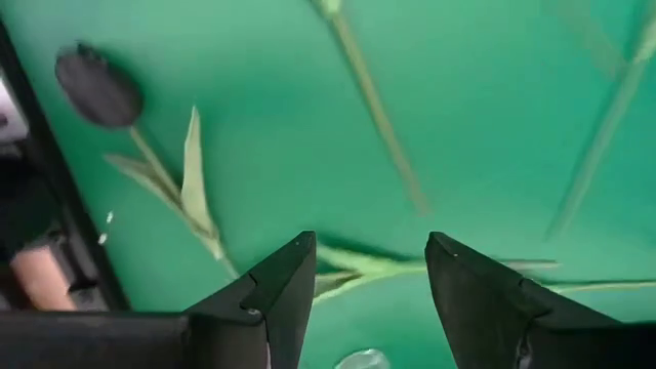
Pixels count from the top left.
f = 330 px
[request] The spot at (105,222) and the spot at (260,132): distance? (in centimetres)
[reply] The Euclidean distance from the spot at (105,222) to the spot at (260,132) measures 13.1 cm.
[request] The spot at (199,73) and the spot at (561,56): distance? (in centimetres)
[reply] The Euclidean distance from the spot at (199,73) to the spot at (561,56) measures 29.0 cm.
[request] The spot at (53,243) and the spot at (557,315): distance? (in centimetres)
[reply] The Euclidean distance from the spot at (53,243) to the spot at (557,315) measures 25.6 cm.
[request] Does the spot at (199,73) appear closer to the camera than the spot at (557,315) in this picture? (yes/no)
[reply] No.
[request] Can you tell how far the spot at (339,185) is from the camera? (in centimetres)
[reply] From the viewpoint of this photo, the spot at (339,185) is 27.5 cm away.
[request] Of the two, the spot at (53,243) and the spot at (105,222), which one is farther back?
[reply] Depth comparison of the spot at (53,243) and the spot at (105,222): the farther is the spot at (105,222).
